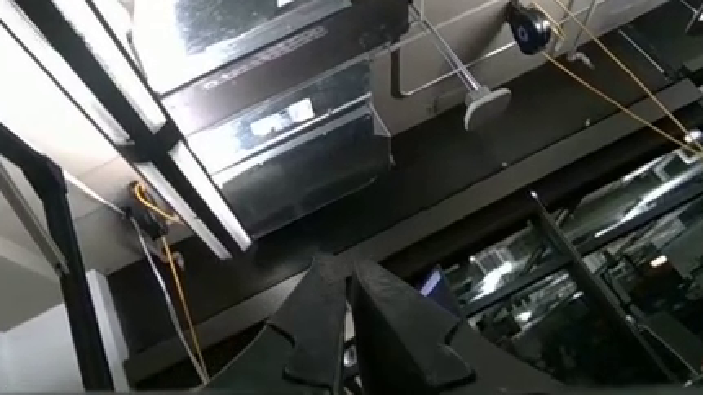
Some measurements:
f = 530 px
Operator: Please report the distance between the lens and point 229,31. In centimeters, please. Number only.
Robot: 212.0
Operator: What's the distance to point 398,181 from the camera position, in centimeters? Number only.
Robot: 378.8
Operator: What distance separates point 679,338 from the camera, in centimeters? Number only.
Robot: 333.0
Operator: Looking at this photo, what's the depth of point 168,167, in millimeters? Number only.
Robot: 1975
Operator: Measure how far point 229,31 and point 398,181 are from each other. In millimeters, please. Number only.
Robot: 1946
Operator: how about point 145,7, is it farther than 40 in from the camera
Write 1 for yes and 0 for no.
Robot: 1
